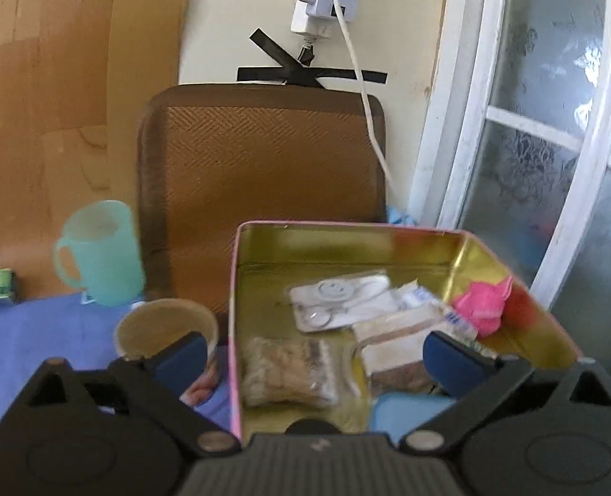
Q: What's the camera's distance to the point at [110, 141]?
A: 359 millimeters.
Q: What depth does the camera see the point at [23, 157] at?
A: 310 millimeters.
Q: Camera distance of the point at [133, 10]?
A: 292 millimeters.
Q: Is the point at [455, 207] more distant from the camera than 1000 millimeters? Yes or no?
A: No.
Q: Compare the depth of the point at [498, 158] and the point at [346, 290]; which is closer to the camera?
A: The point at [346, 290].
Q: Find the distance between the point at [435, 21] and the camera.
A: 469 millimeters.
